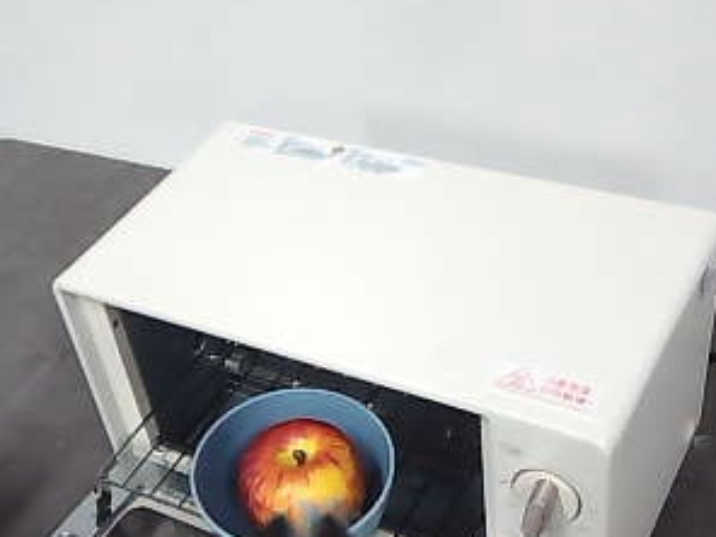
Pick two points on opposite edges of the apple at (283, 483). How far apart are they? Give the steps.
Real size ~ 7.3 cm
Edges: (240, 497), (358, 460)
Apparent size = sqrt((358 - 240)**2 + (497 - 460)**2) = 124 px
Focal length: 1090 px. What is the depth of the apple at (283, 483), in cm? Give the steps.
Distance from the camera = focal length * real size / apparent size = 1090 * 7.3 / 124 = 64.2 cm
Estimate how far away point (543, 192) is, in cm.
68.6
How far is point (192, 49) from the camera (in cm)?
103.0
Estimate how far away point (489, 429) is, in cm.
55.8
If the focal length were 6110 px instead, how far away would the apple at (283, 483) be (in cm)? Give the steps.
Distance from the camera = focal length * real size / apparent size = 6110 * 7.3 / 124 = 359.7 cm
